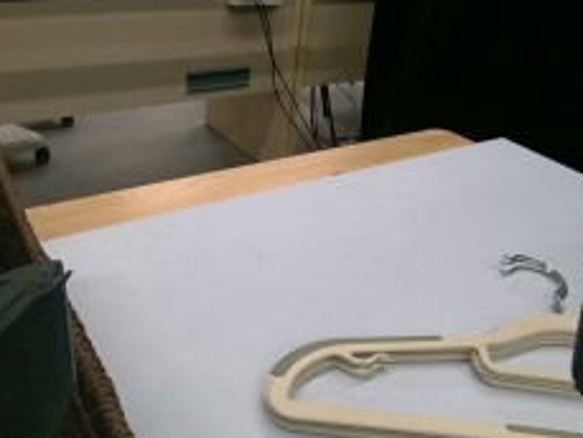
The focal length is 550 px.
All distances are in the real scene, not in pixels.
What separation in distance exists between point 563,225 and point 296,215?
269 millimetres

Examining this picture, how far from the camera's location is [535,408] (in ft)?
1.13

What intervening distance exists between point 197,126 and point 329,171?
67.90 inches

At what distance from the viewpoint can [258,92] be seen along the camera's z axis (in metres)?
1.96

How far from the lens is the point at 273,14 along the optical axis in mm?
1667

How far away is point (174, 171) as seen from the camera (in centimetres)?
192.9

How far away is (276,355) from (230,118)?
188.3 centimetres

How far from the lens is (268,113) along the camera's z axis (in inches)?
76.60

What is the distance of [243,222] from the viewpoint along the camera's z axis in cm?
50.5

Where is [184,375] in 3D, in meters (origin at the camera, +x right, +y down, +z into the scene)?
(-0.067, 0.098, 0.337)

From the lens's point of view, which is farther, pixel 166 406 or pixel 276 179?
pixel 276 179

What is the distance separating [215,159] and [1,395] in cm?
200.4

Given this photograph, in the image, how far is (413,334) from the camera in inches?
15.18

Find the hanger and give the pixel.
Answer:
[439,395]

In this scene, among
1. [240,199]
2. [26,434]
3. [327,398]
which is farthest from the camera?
[240,199]

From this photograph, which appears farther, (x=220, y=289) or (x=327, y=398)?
(x=220, y=289)

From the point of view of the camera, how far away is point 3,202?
28.0 cm

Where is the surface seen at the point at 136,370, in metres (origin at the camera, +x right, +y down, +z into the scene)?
(-0.097, 0.095, 0.336)
